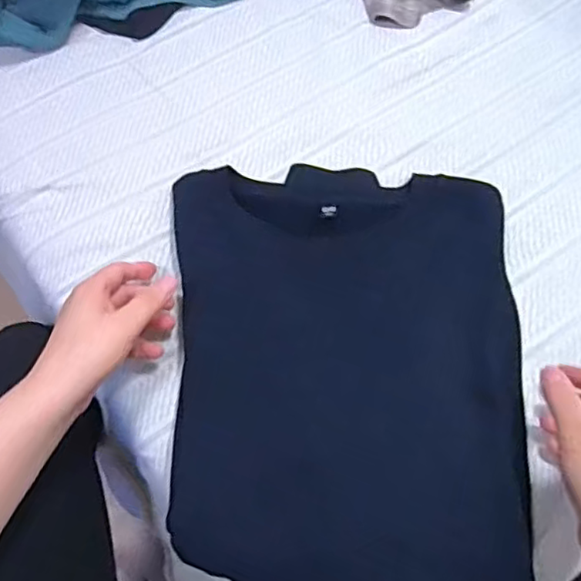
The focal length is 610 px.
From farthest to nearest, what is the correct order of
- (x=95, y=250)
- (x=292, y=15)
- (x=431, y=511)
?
(x=292, y=15) > (x=95, y=250) > (x=431, y=511)

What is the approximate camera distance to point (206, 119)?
0.618m

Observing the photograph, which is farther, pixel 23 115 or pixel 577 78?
pixel 577 78

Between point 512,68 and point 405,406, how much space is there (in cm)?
40.5

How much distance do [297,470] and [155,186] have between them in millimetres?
289

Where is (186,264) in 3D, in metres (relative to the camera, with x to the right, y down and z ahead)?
(-0.095, -0.024, 0.544)

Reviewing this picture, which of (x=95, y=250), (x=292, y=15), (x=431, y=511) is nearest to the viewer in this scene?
(x=431, y=511)

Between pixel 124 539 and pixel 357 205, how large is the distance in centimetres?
69.3

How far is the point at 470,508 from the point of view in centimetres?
50.3

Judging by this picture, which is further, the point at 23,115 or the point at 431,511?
the point at 23,115

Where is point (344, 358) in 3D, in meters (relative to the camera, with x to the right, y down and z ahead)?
(0.041, 0.053, 0.523)

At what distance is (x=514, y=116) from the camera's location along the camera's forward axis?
2.173 feet

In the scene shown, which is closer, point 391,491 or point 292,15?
point 391,491

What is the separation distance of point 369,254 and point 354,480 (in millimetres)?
182

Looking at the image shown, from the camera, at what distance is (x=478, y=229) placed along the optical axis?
571 mm

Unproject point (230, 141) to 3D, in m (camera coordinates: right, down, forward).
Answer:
(-0.062, -0.154, 0.613)

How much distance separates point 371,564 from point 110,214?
14.37 inches

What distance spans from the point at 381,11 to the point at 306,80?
0.399 ft

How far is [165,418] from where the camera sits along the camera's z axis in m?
0.533

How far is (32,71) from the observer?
0.609 m

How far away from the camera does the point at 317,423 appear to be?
20.23 inches

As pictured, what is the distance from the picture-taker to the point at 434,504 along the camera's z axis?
0.501 meters

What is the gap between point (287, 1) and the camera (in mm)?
673
